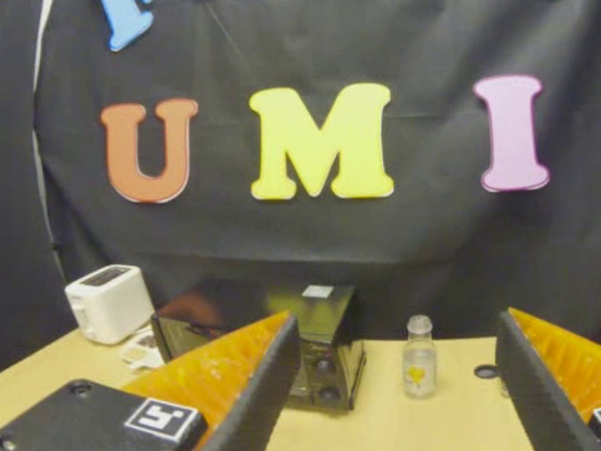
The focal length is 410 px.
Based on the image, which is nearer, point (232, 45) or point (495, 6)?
point (495, 6)

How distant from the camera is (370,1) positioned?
840 millimetres

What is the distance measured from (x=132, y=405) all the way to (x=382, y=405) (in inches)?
26.32

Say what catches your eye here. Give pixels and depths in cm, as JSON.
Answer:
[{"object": "oven", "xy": [329, 348], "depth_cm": 57.9}]

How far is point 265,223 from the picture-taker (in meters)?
0.99

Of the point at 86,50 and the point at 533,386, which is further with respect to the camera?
the point at 86,50

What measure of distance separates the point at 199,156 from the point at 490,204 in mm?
717

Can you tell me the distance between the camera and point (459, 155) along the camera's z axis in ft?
2.81

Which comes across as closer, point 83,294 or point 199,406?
point 199,406

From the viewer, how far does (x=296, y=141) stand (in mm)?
952

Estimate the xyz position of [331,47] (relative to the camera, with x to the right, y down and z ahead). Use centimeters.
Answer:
(6.1, -49.0, 89.0)

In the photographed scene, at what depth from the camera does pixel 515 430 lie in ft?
1.63

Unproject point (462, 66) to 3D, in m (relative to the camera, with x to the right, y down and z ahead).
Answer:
(0.372, -0.422, 0.814)

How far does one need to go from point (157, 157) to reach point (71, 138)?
0.890 feet

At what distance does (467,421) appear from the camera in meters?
0.55

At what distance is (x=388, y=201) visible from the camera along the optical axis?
0.93m

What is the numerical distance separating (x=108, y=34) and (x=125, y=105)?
0.794 feet

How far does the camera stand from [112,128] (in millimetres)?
948
